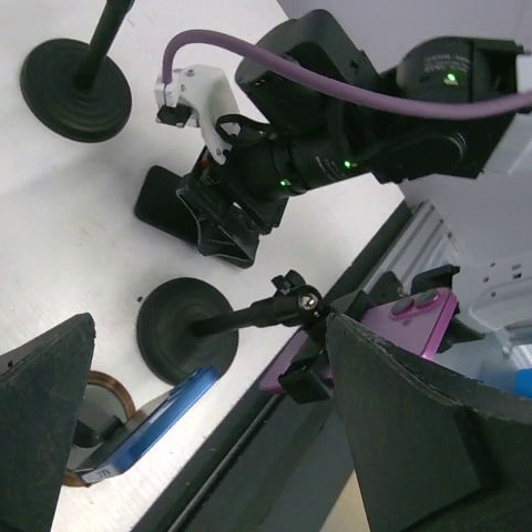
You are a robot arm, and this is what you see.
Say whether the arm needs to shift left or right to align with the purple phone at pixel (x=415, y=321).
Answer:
right
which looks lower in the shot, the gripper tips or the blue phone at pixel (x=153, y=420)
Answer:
the blue phone at pixel (x=153, y=420)
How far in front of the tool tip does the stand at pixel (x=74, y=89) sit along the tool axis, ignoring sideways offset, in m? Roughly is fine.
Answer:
0.33 m
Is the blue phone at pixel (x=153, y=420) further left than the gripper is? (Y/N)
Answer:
Y
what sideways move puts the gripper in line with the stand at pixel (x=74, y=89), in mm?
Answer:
left by 138 mm
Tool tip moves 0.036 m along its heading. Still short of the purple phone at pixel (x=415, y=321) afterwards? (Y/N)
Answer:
Y
